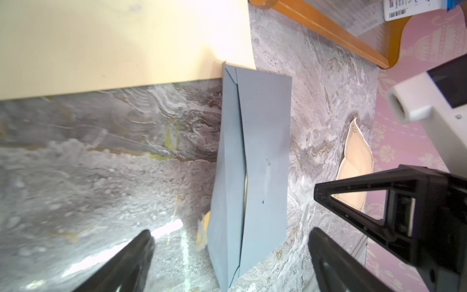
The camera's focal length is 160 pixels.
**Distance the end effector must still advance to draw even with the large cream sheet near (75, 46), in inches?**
Approximately 1.7 in

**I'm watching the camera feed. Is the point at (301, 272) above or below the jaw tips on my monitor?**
Below

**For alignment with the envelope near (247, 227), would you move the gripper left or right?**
Right

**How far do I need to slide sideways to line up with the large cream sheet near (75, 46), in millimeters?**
Left: 87 mm

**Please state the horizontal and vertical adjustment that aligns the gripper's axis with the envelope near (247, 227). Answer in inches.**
Right: 0.7 in, down: 3.3 in

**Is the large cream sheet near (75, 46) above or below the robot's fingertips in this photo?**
Above

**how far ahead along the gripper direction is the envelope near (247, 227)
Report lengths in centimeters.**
Approximately 6.9 cm

